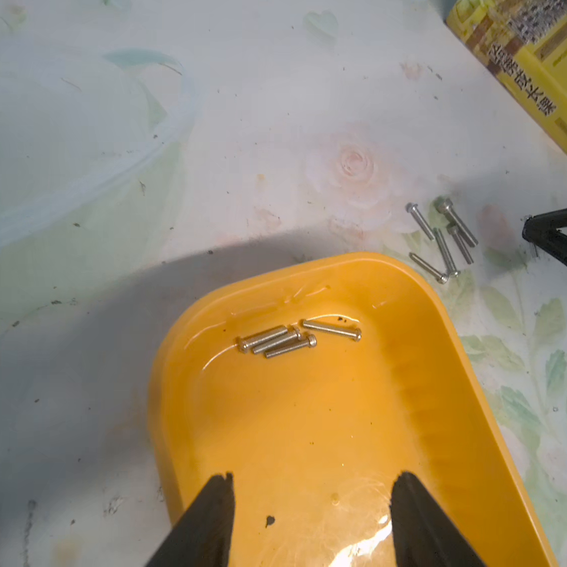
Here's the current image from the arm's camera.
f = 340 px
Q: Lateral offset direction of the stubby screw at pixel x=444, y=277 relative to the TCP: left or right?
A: Right
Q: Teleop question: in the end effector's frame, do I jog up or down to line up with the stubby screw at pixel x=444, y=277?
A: Down
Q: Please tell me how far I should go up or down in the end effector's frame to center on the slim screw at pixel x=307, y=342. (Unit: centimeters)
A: Down by 4.8 cm
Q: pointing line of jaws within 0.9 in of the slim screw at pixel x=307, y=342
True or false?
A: False
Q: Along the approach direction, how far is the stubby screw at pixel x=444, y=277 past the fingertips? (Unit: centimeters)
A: 19.3 cm
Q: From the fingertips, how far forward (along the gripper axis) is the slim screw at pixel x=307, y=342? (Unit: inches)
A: 5.0 in
